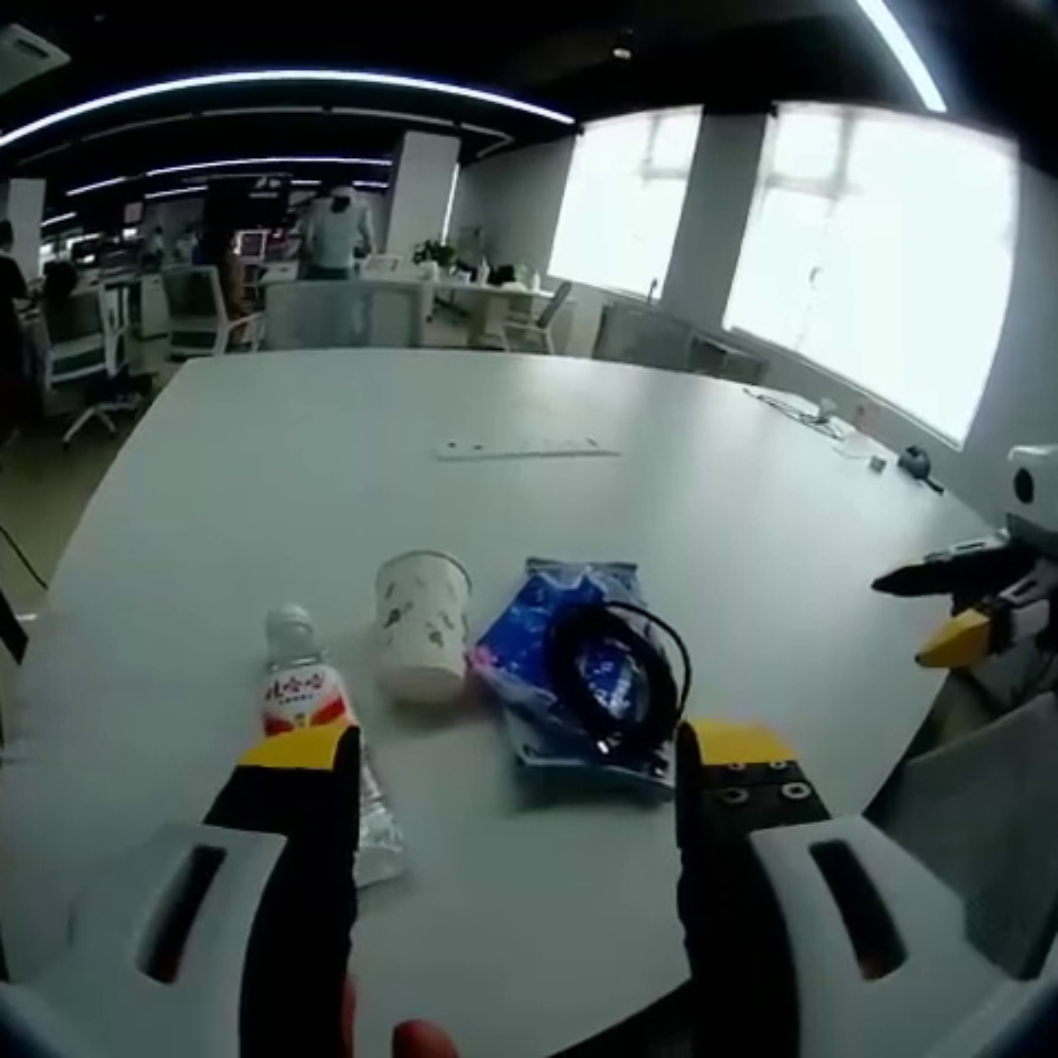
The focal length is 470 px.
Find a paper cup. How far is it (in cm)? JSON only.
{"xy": [424, 624], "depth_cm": 25.8}
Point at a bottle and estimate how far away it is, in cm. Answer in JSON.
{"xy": [305, 693], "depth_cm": 20.4}
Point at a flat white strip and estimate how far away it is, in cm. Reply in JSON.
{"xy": [527, 446], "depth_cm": 65.5}
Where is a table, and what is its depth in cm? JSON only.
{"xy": [241, 508], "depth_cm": 41.1}
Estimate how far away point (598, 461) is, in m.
0.656
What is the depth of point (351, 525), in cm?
42.4
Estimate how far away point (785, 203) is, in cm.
202.1
